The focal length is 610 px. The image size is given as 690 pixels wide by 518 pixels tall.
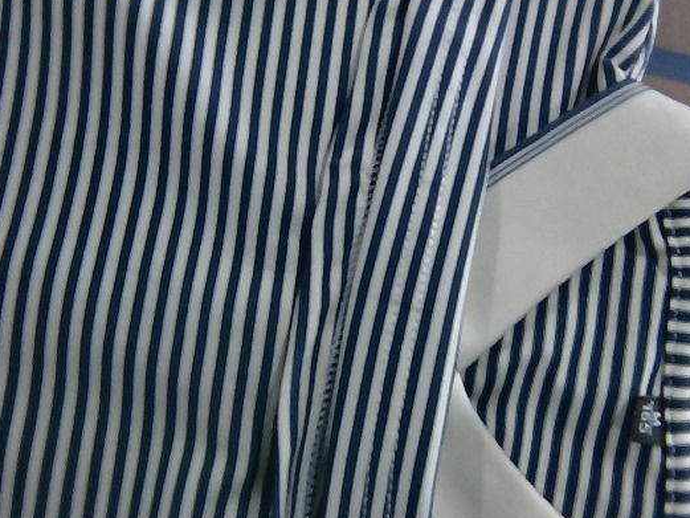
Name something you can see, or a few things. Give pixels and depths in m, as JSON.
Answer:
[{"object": "collar", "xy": [555, 225], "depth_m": 0.185}]

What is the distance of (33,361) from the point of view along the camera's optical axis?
0.169 meters

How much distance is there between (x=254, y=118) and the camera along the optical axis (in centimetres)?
17.9

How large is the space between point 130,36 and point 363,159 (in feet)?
0.242

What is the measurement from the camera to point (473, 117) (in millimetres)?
182

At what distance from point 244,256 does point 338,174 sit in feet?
0.120

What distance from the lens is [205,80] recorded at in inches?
7.00

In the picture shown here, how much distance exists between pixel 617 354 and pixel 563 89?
3.29 inches

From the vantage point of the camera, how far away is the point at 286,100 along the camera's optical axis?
18.2 centimetres

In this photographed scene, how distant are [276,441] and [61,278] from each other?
0.075 m

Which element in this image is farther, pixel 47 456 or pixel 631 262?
pixel 631 262

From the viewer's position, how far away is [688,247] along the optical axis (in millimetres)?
186

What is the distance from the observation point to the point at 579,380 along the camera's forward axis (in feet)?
0.600

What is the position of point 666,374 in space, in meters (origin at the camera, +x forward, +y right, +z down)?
(0.183, 0.098, 0.035)

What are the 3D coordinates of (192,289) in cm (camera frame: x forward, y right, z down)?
(17.3, -4.3, 0.9)

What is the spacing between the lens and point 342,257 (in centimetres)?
17.8
